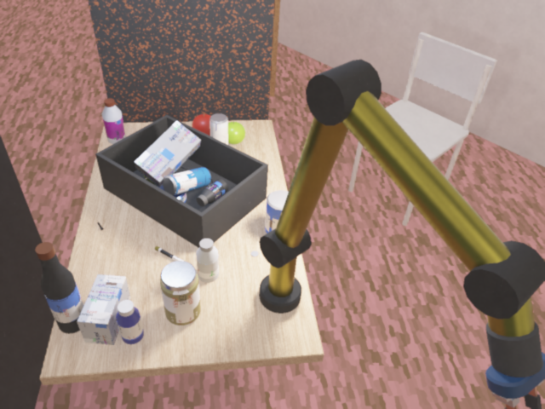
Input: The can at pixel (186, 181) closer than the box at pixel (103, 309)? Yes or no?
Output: no
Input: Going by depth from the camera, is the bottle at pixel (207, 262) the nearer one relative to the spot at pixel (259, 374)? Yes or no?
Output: yes
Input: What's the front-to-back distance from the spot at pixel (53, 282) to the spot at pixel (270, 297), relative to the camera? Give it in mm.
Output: 153 millimetres
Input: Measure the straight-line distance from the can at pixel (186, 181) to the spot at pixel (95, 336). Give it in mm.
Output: 459 millimetres
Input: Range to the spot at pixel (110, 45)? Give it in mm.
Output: 1579 millimetres
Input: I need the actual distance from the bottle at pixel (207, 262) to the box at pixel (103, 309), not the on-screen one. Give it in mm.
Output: 238 millimetres
